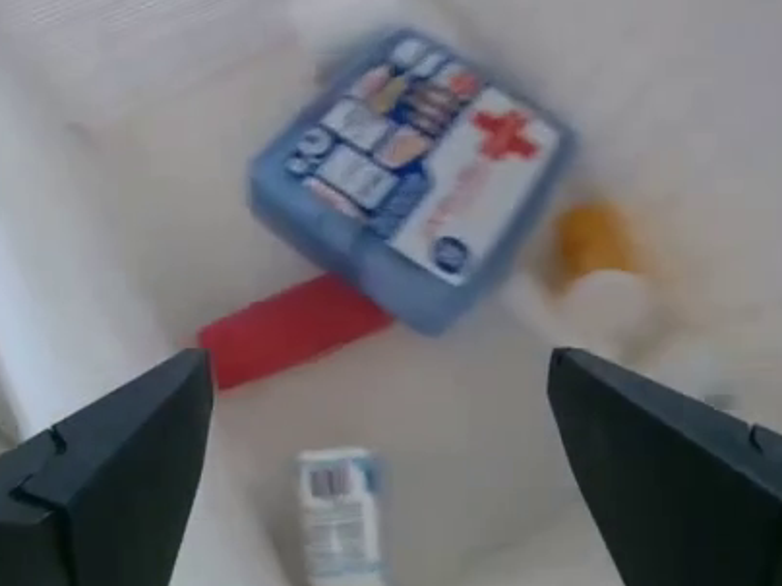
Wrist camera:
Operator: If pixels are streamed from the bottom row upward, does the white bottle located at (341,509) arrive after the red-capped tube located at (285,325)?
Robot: No.
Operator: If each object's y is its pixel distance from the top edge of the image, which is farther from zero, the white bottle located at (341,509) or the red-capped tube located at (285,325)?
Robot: The white bottle.
